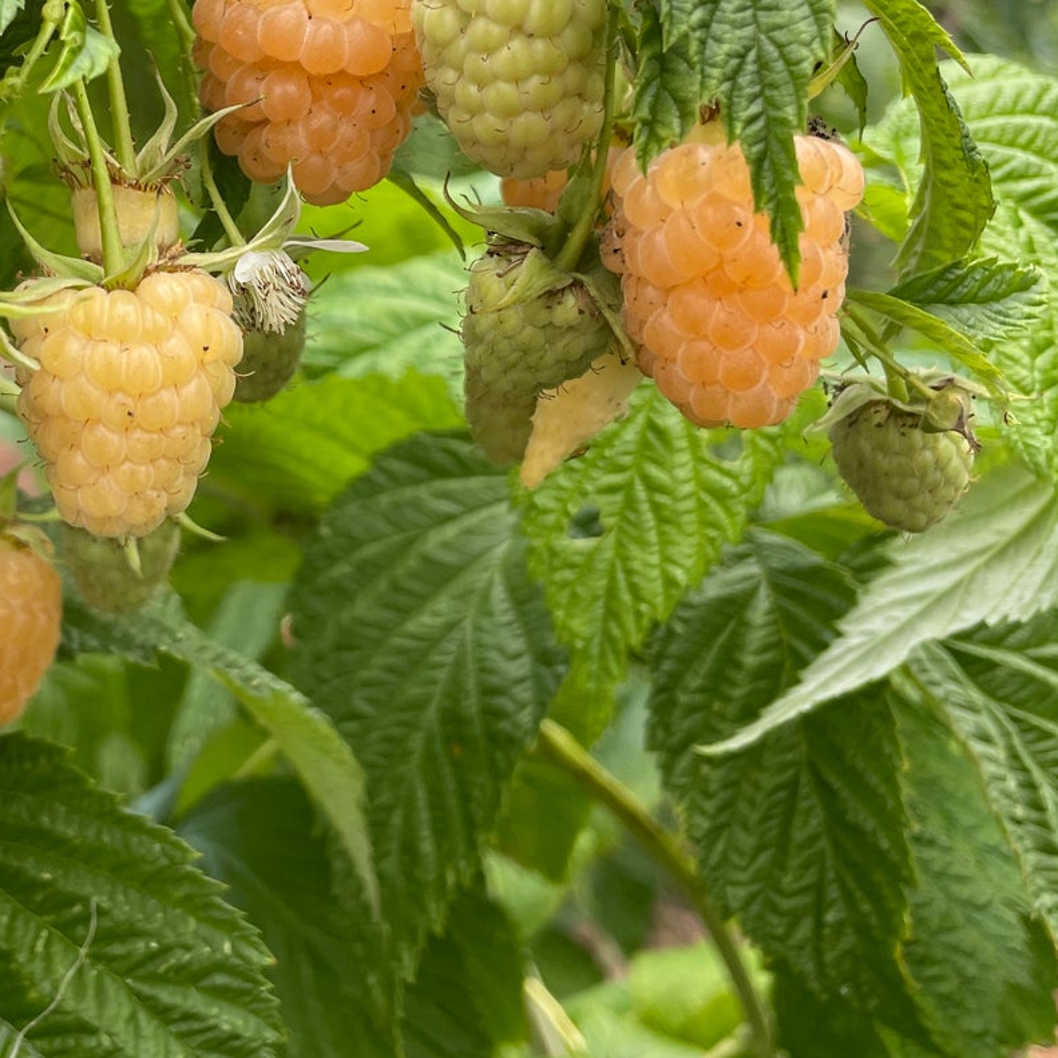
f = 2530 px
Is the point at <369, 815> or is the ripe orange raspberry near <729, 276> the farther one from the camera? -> I think the point at <369, 815>.
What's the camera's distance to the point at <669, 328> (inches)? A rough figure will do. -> 9 in from the camera.
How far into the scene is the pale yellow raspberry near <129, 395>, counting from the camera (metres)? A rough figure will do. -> It's about 0.22 m away.
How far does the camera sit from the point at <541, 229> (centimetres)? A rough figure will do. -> Approximately 23 cm.
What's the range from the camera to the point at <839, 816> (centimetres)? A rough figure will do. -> Approximately 31 cm.
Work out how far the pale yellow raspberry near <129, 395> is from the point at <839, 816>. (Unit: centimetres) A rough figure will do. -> The distance is about 13 cm.
